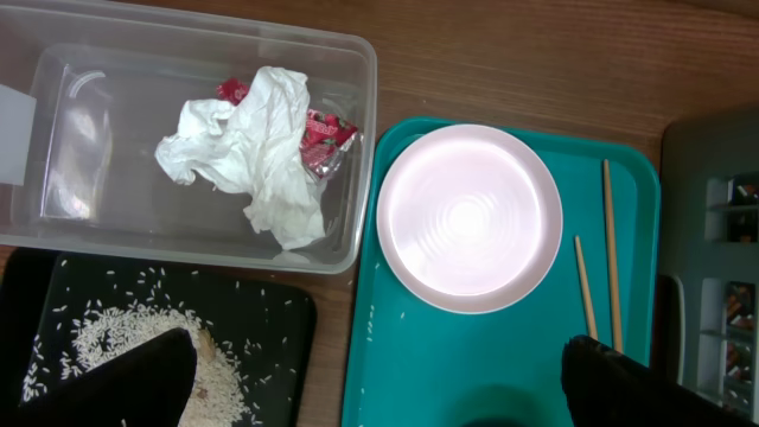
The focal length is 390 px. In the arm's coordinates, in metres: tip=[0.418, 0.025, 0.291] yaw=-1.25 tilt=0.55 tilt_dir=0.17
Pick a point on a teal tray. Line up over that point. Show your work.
Teal tray: at (448, 369)
Where the gripper would land: (352, 272)
Offset right in the image ≈ 0.099 m
Offset up in the image ≈ -0.096 m
Image right, in the arm's axes = (cos(yaw), sin(yaw)) = (cos(-1.25), sin(-1.25)) = (0.315, -0.949)
Image up, in the arm's axes = (-sin(yaw), cos(yaw)) = (0.949, 0.315)
Move = offset right × image right + offset up × image up = 0.099 × (0.315, -0.949) + (-0.096) × (0.949, 0.315) = (-0.060, -0.124) m
Target = tip + move = (0.418, 0.025) + (-0.060, -0.124) = (0.358, -0.099) m
Length of the move = √((-0.060)² + (-0.124)²) = 0.138 m
Lined up before moving (within 0.02 m)? 0.138 ≥ 0.02, so no
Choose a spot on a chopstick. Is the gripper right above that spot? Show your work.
Chopstick: at (607, 173)
Where the gripper would land: (352, 272)
Offset right in the image ≈ 0.273 m
Offset up in the image ≈ 0.107 m
Image right, in the arm's axes = (cos(yaw), sin(yaw)) = (cos(-1.25), sin(-1.25)) = (0.315, -0.949)
Image up, in the arm's axes = (-sin(yaw), cos(yaw)) = (0.949, 0.315)
Move = offset right × image right + offset up × image up = 0.273 × (0.315, -0.949) + 0.107 × (0.949, 0.315) = (0.188, -0.225) m
Target = tip + move = (0.418, 0.025) + (0.188, -0.225) = (0.606, -0.200) m
Length of the move = √(0.188² + (-0.225)²) = 0.293 m
Lined up (within 0.02 m)? 0.293 ≥ 0.02, so no
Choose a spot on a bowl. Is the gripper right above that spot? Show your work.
Bowl: at (470, 218)
Where the gripper would land: (352, 272)
Offset right in the image ≈ 0.120 m
Offset up in the image ≈ 0.056 m
Image right, in the arm's axes = (cos(yaw), sin(yaw)) = (cos(-1.25), sin(-1.25)) = (0.315, -0.949)
Image up, in the arm's axes = (-sin(yaw), cos(yaw)) = (0.949, 0.315)
Move = offset right × image right + offset up × image up = 0.120 × (0.315, -0.949) + 0.056 × (0.949, 0.315) = (0.091, -0.096) m
Target = tip + move = (0.418, 0.025) + (0.091, -0.096) = (0.509, -0.071) m
Length of the move = √(0.091² + (-0.096)²) = 0.132 m
Lined up (within 0.02 m)? 0.132 ≥ 0.02, so no
